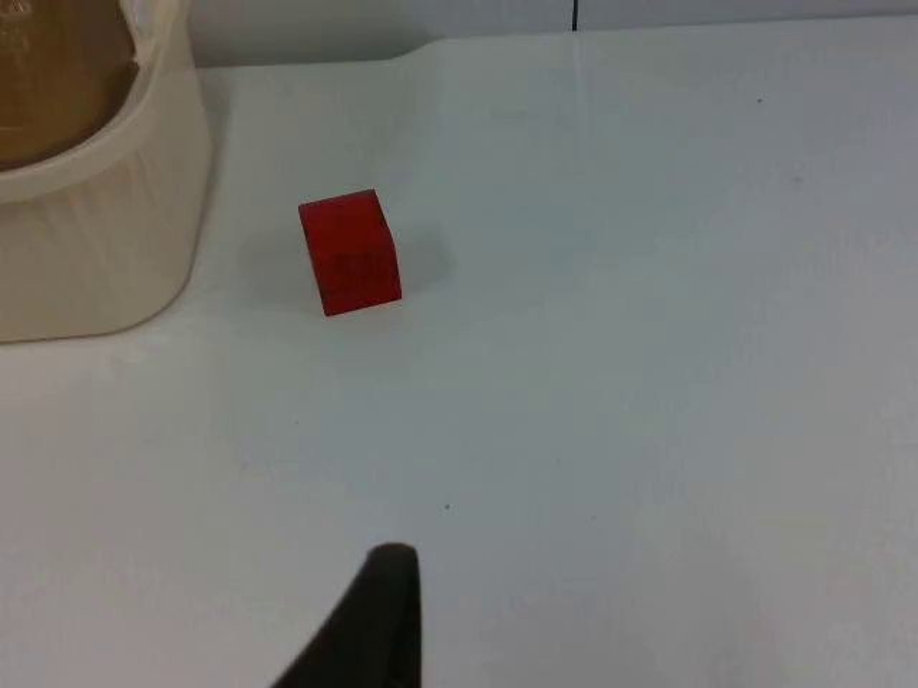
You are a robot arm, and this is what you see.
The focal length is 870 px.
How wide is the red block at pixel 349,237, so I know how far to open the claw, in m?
Maybe 0.05 metres.
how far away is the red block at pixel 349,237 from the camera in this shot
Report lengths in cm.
The camera is 50 centimetres from the red block at pixel 349,237.
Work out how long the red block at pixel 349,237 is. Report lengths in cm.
7 centimetres or so.
